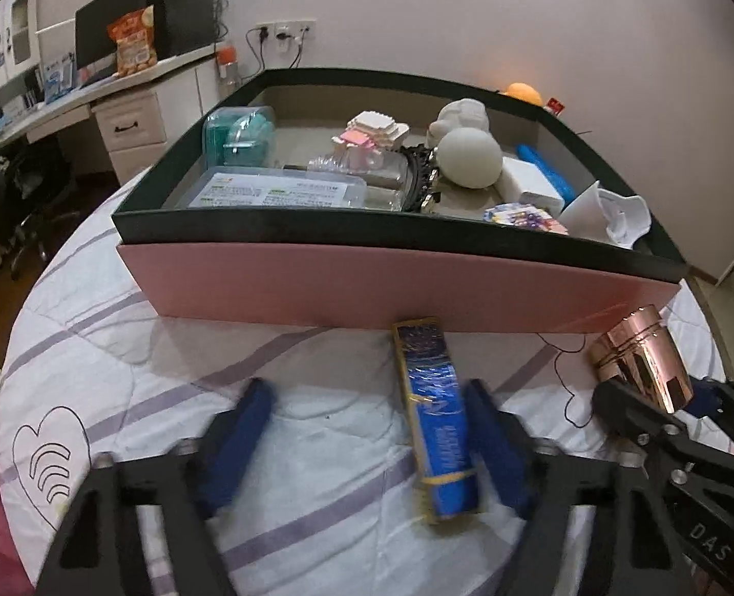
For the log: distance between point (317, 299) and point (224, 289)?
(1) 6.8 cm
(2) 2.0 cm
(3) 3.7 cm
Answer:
(3)
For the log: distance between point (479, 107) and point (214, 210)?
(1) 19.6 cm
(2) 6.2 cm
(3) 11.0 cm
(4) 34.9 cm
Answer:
(1)
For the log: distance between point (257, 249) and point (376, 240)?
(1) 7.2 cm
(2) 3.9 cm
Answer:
(2)
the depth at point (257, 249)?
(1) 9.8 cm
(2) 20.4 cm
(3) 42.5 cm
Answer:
(1)
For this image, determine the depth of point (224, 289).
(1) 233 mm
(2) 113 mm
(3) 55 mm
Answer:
(2)
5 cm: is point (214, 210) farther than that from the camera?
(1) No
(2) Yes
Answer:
(2)
